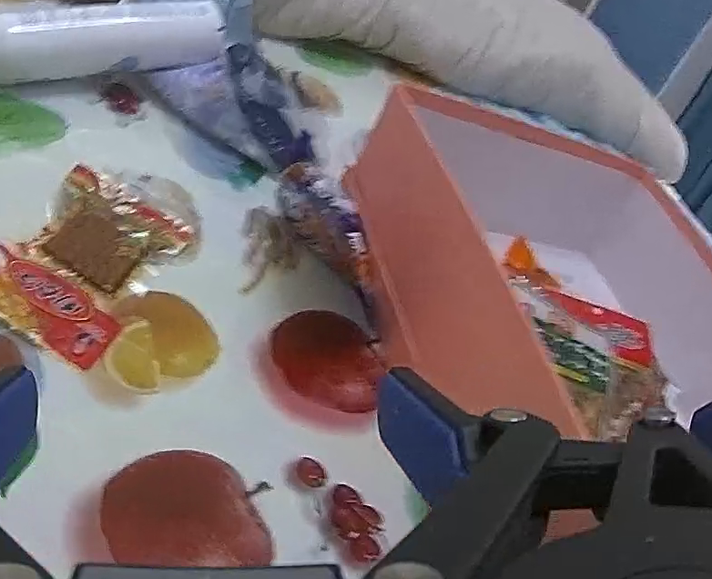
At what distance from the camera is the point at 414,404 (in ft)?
0.426

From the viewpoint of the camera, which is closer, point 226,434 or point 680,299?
point 226,434

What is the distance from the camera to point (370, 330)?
47.4cm

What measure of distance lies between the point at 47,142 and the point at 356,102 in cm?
36.8

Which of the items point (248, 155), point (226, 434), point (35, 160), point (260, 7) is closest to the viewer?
point (226, 434)

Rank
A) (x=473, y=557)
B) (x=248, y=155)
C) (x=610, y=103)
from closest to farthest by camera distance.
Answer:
(x=473, y=557), (x=248, y=155), (x=610, y=103)

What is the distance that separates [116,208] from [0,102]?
147mm

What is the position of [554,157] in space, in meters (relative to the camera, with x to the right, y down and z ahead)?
(0.185, -0.115, 0.599)

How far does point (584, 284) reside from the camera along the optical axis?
661mm

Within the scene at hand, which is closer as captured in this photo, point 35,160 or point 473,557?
point 473,557

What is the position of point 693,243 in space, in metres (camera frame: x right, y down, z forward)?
(0.318, -0.034, 0.579)

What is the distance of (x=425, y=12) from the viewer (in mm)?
804

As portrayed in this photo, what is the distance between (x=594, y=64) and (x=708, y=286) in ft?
1.613

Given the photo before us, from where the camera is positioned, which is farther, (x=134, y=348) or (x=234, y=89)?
(x=234, y=89)

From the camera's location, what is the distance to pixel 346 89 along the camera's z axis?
0.739 metres

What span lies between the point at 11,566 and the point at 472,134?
0.539 meters

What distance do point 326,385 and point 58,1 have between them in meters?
0.490

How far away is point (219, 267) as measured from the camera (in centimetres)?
44.9

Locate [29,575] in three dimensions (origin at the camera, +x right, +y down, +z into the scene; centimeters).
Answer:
(-3.1, 3.0, 5.8)

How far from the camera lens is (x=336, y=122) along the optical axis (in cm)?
67.3

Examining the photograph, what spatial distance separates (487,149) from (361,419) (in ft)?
0.909

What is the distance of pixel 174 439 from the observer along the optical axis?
34.0 centimetres

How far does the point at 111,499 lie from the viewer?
0.298 m
